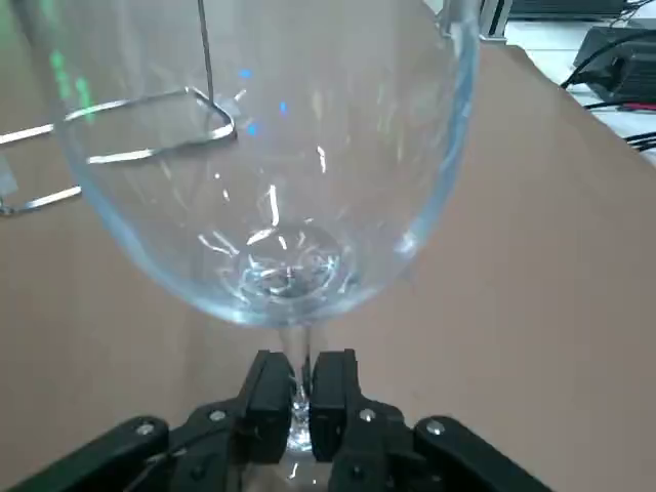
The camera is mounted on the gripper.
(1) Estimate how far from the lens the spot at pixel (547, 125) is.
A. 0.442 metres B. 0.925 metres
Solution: A.
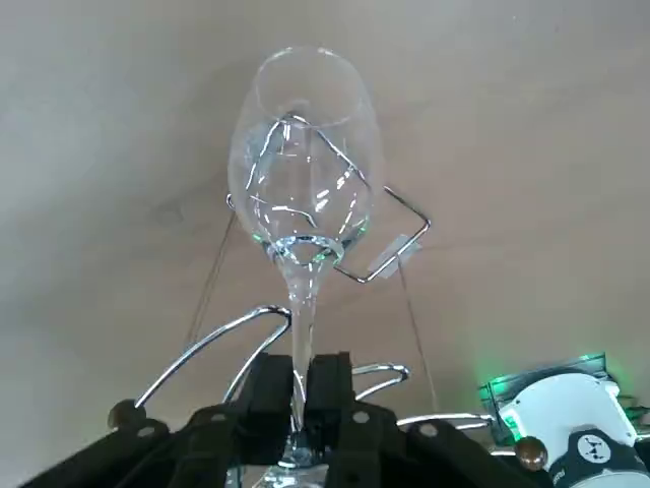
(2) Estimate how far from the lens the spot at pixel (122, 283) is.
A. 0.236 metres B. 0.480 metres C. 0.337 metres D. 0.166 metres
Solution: B.
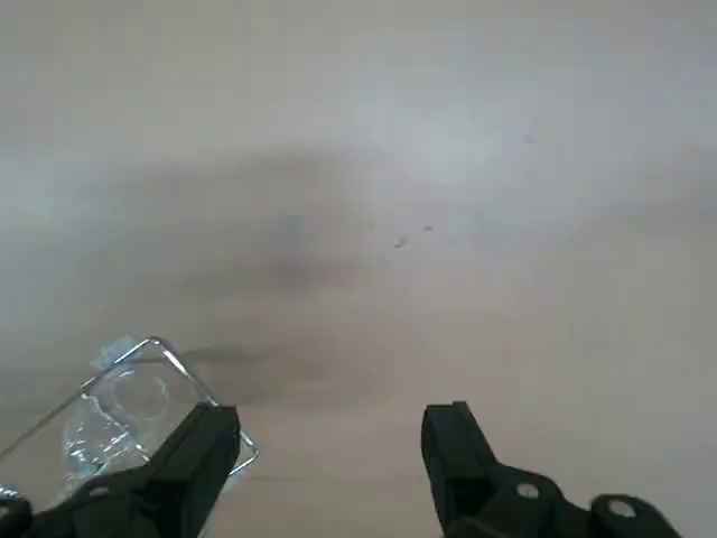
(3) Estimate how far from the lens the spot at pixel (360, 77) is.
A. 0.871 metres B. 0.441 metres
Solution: B.
